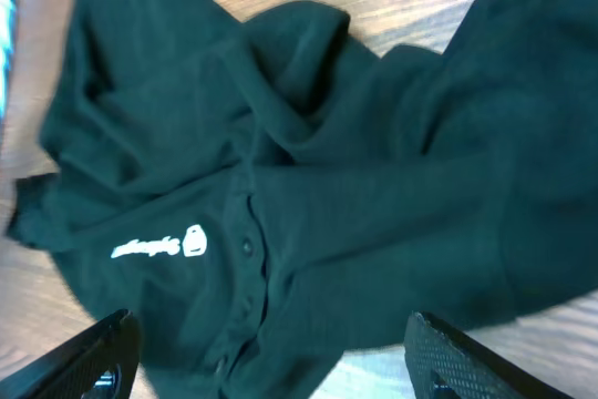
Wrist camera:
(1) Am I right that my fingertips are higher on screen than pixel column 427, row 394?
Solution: yes
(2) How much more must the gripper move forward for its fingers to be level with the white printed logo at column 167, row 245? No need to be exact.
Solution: approx. 16 cm
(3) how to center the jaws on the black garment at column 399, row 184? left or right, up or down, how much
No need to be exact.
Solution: right 5 cm; up 1 cm
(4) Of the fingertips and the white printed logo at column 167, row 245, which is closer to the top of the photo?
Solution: the white printed logo at column 167, row 245
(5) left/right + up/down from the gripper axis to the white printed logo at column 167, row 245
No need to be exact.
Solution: left 8 cm; down 7 cm
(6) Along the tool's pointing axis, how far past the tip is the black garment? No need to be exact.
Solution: approx. 7 cm
